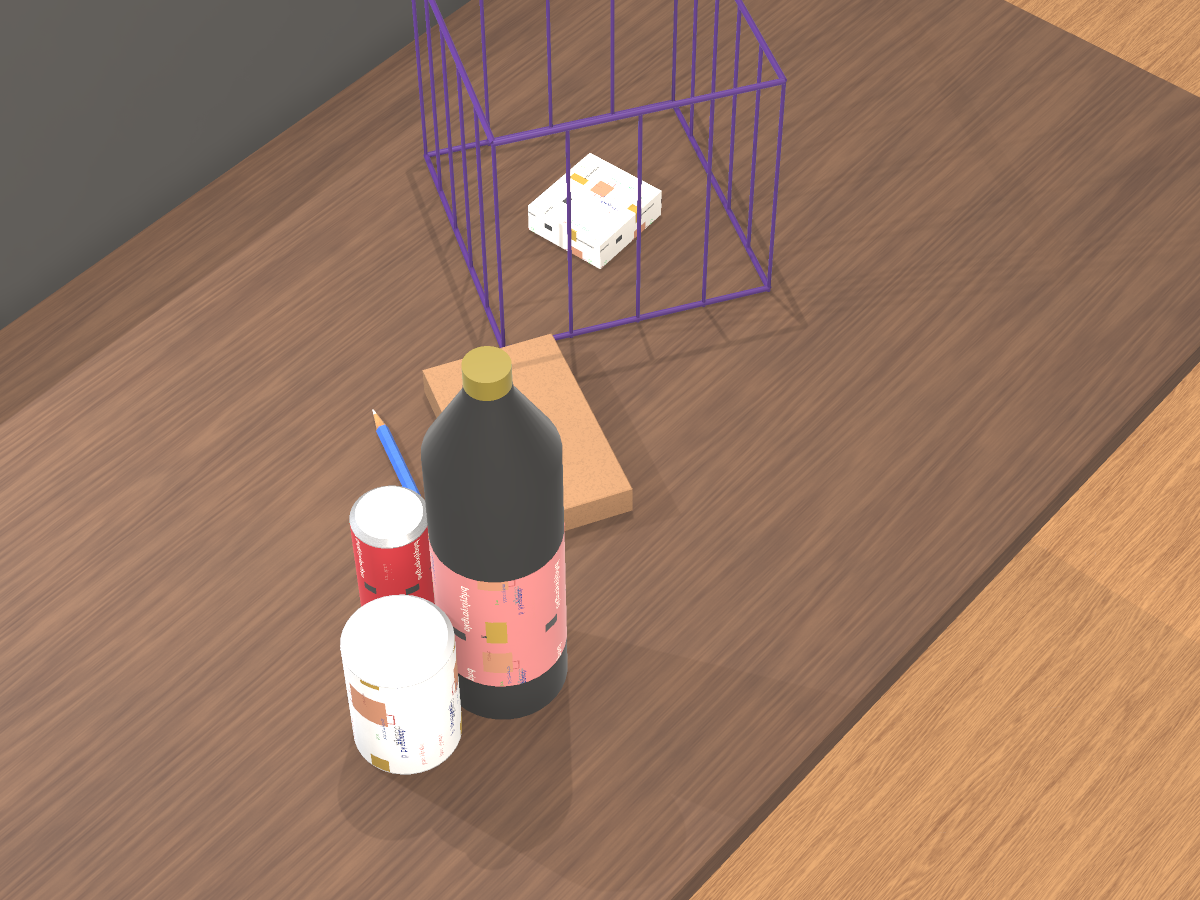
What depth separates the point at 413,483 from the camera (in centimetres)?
170.1

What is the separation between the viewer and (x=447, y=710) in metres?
1.512

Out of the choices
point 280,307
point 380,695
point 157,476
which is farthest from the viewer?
point 280,307

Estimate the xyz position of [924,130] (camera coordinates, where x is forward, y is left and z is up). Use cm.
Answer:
(196.5, -27.7, 27.3)

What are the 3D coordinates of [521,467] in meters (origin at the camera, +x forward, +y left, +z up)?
(1.395, 0.048, -0.011)

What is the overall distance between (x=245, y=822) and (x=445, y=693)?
0.533 ft

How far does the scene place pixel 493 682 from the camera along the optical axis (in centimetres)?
154.1

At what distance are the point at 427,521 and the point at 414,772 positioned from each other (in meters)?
0.186

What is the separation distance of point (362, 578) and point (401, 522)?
0.058 m

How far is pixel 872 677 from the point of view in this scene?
1.596 m

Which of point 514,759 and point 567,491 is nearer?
point 514,759

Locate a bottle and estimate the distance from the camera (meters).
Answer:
(498, 539), 1.424 meters

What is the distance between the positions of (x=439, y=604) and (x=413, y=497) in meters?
0.074

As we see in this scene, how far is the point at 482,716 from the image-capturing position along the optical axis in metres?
1.576

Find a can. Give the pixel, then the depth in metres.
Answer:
(402,683), 1.464 metres

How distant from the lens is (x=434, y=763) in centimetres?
154.2

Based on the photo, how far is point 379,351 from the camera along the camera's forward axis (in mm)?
1799

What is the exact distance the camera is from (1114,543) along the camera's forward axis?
285.4 cm
